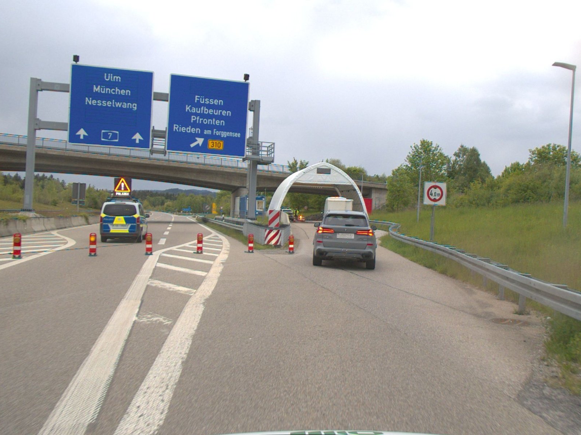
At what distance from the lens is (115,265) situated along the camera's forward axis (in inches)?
654

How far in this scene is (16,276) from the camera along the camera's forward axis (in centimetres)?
1340

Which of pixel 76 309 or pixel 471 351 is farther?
pixel 76 309

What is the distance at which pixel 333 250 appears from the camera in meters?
17.3

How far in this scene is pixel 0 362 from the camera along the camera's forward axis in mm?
5952

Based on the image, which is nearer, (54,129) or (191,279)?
(191,279)

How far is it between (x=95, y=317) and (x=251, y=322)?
2241 mm

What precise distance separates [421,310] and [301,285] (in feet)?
11.5

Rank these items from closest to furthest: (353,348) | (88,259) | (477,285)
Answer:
(353,348) → (477,285) → (88,259)

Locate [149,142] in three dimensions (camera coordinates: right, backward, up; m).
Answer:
(-9.46, -39.49, 4.78)

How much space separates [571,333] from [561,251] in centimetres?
1183

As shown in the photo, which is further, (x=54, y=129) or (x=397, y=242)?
(x=54, y=129)

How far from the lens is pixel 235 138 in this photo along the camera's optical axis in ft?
133

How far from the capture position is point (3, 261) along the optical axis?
17.5 m

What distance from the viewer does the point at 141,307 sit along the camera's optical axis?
9.42m

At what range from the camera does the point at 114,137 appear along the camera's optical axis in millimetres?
39070

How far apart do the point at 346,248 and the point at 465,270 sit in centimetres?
360

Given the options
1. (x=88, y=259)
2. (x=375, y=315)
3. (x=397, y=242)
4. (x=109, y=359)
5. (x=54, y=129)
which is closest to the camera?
(x=109, y=359)

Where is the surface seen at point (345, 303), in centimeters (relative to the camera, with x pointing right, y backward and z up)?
(97, -1028, -143)

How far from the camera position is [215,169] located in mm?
79309

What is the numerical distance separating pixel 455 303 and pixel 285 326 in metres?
4.72

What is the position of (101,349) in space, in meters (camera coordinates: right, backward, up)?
(-2.10, -6.60, -1.40)

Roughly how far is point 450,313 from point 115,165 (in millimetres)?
68860
